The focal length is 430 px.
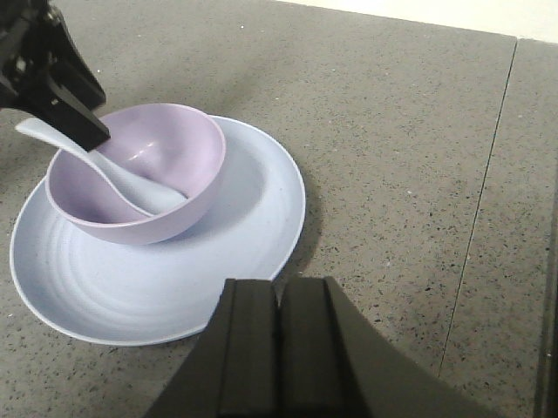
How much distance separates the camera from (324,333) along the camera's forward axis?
93 millimetres

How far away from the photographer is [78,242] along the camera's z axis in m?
0.347

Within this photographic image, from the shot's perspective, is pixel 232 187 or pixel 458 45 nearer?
pixel 232 187

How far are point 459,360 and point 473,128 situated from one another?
0.238 m

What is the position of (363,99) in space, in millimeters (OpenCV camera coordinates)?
(89, -103, 467)

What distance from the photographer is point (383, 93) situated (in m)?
0.472

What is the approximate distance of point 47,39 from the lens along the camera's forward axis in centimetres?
28.1

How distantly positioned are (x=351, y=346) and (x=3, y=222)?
0.393 metres

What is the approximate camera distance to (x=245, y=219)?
0.357 meters

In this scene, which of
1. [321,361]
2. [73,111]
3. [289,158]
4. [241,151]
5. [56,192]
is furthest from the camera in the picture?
[241,151]

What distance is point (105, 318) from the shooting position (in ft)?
0.975

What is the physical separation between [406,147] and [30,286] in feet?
1.090

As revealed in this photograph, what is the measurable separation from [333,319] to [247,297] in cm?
2.1

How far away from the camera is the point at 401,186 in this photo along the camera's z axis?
0.379 metres

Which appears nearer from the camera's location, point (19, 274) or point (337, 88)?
point (19, 274)

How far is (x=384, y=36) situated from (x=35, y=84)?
426 millimetres

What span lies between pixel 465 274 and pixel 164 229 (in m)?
0.220

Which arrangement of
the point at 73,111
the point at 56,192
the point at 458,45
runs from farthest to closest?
the point at 458,45 → the point at 56,192 → the point at 73,111

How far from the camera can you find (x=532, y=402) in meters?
0.263

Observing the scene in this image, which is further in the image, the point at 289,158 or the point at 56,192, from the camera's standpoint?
the point at 289,158

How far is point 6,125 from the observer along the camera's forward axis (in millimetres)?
474

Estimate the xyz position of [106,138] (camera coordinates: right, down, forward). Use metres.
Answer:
(-0.126, -0.042, 0.315)

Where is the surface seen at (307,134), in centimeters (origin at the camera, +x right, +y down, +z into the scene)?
(2.7, -6.1, 43.1)
